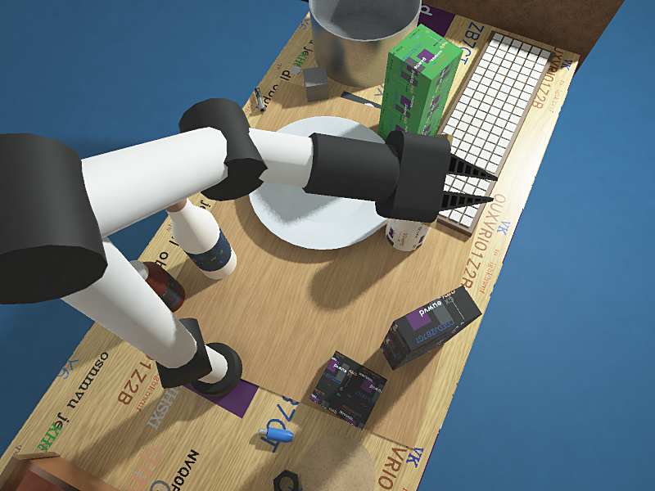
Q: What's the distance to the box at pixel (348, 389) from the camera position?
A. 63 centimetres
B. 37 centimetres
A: A.
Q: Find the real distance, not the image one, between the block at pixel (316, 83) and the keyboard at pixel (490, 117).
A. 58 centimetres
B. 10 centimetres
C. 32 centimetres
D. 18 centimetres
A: C.
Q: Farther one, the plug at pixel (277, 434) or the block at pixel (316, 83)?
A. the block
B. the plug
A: A.
